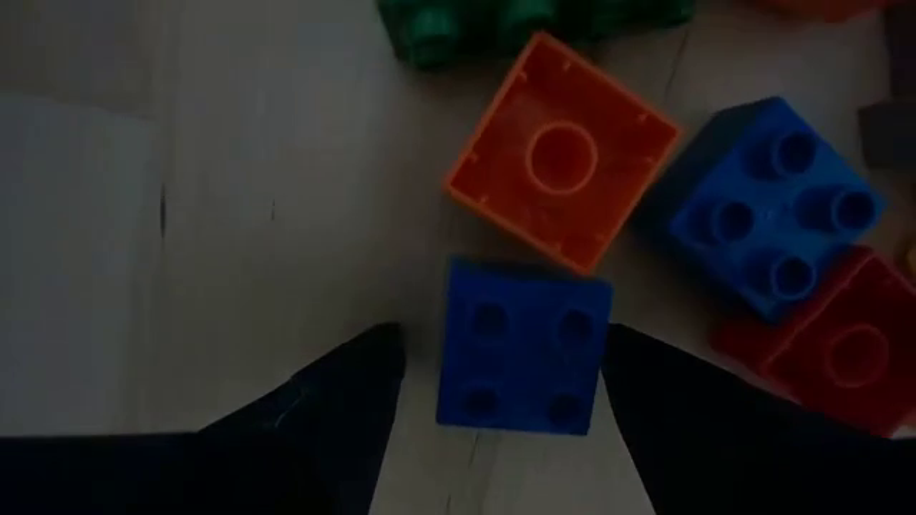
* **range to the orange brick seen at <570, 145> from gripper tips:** 4.8 centimetres
